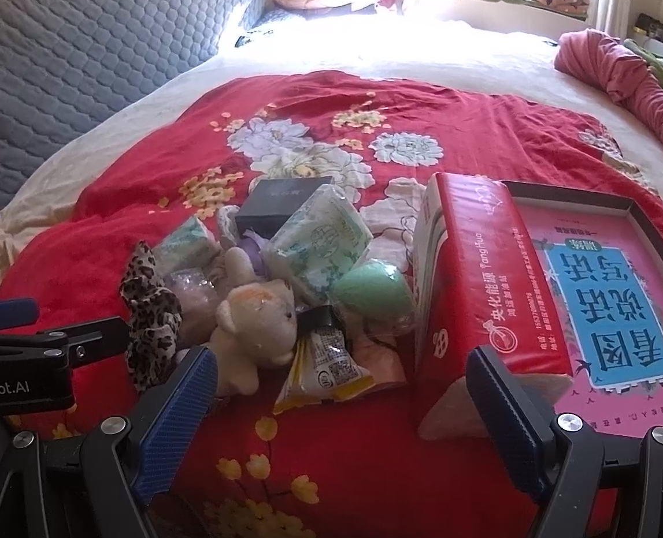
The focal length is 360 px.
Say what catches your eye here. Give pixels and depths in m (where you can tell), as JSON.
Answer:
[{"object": "snack packet", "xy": [321, 365], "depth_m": 0.218}, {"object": "bunny", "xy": [258, 320], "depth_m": 0.204}, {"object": "grey quilted headboard", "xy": [52, 24]}, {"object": "red tissue pack", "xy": [474, 296], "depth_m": 0.179}, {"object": "pink shallow box", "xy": [623, 302], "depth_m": 0.254}]

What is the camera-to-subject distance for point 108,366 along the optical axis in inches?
9.58

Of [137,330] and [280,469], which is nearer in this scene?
[280,469]

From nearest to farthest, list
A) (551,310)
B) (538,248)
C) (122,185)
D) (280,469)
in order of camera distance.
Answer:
1. (551,310)
2. (280,469)
3. (538,248)
4. (122,185)

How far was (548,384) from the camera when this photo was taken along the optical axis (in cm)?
14.8

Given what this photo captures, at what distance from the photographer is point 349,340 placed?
24.5cm

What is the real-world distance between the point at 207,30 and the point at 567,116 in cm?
116.9

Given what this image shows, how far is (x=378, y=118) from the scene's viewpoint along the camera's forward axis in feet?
1.786

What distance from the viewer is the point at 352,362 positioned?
22.0 centimetres

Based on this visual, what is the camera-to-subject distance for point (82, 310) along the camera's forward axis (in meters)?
0.288

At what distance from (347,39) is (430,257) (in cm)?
114.3

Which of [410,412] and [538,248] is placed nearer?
[410,412]

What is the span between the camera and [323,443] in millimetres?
207

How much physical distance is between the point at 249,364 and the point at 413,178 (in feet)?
0.957

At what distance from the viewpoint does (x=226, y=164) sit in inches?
17.74

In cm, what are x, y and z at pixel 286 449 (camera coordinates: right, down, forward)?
(-2.9, 11.4, 20.5)

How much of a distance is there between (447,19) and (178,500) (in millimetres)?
3051

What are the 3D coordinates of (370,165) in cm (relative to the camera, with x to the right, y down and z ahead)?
(4.9, -13.1, 43.6)
